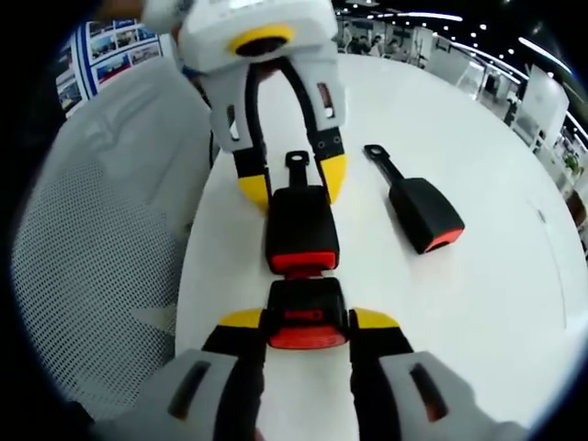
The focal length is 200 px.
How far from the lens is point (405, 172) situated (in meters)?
0.205

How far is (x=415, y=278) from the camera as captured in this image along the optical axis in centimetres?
13.5

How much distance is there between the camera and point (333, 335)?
0.328ft

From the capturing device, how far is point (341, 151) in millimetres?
140

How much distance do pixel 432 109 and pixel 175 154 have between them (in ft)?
1.803

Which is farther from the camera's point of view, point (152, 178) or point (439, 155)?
point (439, 155)

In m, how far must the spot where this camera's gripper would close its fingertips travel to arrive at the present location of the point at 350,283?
0.041

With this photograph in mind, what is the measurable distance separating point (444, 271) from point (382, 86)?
53.6cm

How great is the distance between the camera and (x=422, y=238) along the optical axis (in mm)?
134

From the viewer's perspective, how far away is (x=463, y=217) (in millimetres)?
164

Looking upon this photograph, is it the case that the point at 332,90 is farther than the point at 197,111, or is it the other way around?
the point at 197,111

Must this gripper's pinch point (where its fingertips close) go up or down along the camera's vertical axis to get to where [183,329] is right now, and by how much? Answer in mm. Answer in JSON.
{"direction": "down", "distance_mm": 23}

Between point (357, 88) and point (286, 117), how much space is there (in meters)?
0.256

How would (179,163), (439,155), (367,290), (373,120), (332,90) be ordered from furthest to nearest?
(373,120), (439,155), (179,163), (367,290), (332,90)

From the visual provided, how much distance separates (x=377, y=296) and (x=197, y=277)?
148 millimetres

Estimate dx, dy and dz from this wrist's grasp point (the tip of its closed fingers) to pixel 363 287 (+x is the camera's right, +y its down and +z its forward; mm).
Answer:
(44, -15, 11)

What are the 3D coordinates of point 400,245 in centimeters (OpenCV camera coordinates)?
(8.7, 1.8, 15.3)

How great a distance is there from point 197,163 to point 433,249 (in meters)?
0.297

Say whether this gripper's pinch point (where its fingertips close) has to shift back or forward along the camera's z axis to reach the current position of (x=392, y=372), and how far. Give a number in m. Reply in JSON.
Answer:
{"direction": "back", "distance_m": 0.078}

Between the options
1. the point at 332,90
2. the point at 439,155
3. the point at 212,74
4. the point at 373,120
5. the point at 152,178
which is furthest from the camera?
the point at 373,120

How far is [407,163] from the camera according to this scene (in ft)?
0.701

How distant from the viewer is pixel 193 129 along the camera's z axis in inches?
8.83

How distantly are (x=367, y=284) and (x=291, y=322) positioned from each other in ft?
0.219

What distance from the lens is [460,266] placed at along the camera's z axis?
134 millimetres

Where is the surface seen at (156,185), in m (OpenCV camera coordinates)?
(-0.157, -0.044, 0.168)

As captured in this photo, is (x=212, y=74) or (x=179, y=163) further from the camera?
(x=179, y=163)

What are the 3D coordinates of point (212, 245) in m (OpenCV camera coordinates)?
(-0.079, 0.019, 0.164)
